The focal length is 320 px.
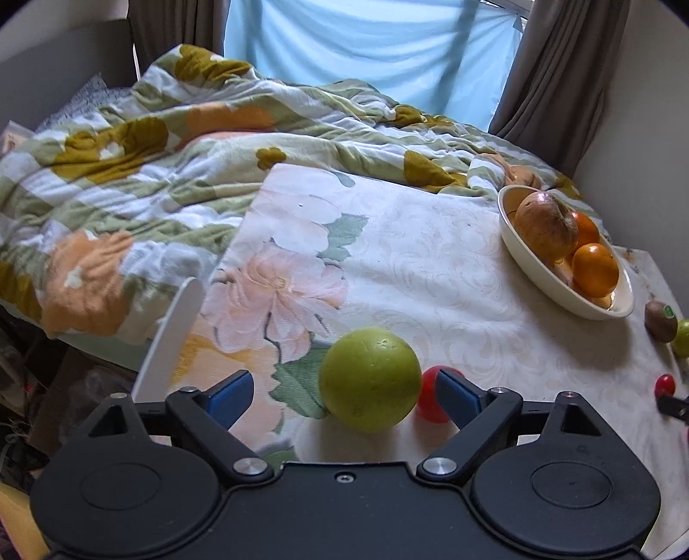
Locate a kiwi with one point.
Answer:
(661,321)

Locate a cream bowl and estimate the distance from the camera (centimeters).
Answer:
[538, 275], 23.9 centimeters

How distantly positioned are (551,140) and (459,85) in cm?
49.3

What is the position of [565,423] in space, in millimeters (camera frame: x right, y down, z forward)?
(67, 37, 76)

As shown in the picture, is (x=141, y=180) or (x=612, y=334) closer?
(x=612, y=334)

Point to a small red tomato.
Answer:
(432, 394)

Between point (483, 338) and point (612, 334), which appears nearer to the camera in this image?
point (483, 338)

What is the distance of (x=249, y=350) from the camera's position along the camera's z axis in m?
0.18

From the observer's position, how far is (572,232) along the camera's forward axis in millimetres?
237

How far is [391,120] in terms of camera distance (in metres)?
0.94

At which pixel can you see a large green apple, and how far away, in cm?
(370, 379), 13.5 cm

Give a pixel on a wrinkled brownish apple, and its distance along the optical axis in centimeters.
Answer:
(546, 226), 23.9 centimeters

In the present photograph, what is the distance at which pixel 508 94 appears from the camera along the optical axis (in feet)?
3.45

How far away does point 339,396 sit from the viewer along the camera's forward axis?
13.8cm

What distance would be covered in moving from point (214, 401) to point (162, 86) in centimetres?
99.1

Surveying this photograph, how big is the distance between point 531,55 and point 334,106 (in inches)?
36.52

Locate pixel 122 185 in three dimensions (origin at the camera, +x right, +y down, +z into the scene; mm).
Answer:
(-482, -250, 540)

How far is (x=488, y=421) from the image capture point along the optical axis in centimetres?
7.7

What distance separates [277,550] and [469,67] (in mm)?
1613

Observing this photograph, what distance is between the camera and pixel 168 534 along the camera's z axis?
37mm

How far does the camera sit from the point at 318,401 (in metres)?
0.17

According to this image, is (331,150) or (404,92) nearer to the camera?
(331,150)
